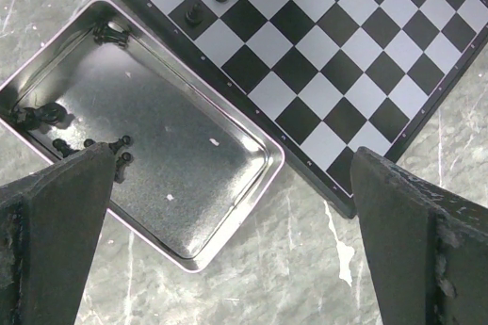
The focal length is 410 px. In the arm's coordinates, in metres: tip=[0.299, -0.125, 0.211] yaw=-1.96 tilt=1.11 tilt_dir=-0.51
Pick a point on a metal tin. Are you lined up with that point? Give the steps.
Metal tin: pixel (205, 167)
Spot straight below the gripper: (185, 172)
Offset right in the image ≈ 0.017 m
Offset up in the image ≈ 0.005 m
Image right, in the arm's axes = (cos(yaw), sin(yaw)) = (cos(-1.96), sin(-1.96)) = (-0.379, -0.925)
Image up, in the arm's axes = (-sin(yaw), cos(yaw)) = (0.925, -0.379)
Move = offset right * image right + offset up * image up = 0.017 * (-0.379, -0.925) + 0.005 * (0.925, -0.379) = (-0.002, -0.018) m
Goal = tip + move = (0.299, -0.125) + (-0.002, -0.018) = (0.297, -0.143) m
Distance to move = sqrt((-0.002)^2 + (-0.018)^2) = 0.018 m
Lined up (within 0.02 m)? 0.018 < 0.02, so yes
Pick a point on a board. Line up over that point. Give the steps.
Board: pixel (338, 44)
Spot straight below the gripper: (185, 172)
Offset right in the image ≈ 0.135 m
Offset up in the image ≈ 0.119 m
Image right, in the arm's axes = (cos(yaw), sin(yaw)) = (cos(-1.96), sin(-1.96)) = (-0.379, -0.925)
Image up, in the arm's axes = (-sin(yaw), cos(yaw)) = (0.925, -0.379)
Move = offset right * image right + offset up * image up = 0.135 * (-0.379, -0.925) + 0.119 * (0.925, -0.379) = (0.059, -0.170) m
Goal = tip + move = (0.299, -0.125) + (0.059, -0.170) = (0.358, -0.295) m
Distance to move = sqrt(0.059^2 + (-0.170)^2) = 0.180 m
Lined up to begin with (within 0.02 m)? 0.180 >= 0.02, so no
